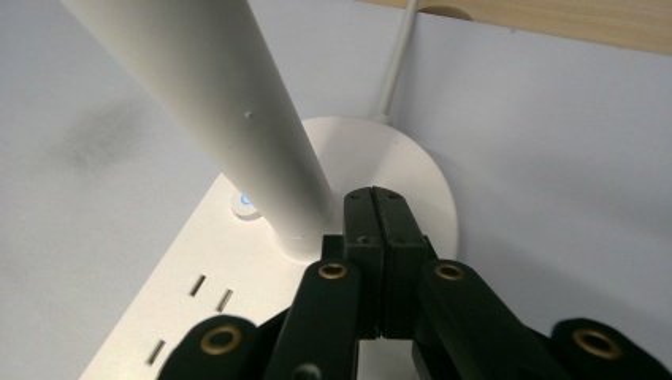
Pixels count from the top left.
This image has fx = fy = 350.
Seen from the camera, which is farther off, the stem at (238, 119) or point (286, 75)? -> point (286, 75)
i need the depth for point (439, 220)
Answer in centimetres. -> 11.7
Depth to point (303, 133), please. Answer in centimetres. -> 8.0
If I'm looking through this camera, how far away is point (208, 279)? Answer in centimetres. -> 12.7
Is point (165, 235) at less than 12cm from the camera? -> No
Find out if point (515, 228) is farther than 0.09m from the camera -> Yes
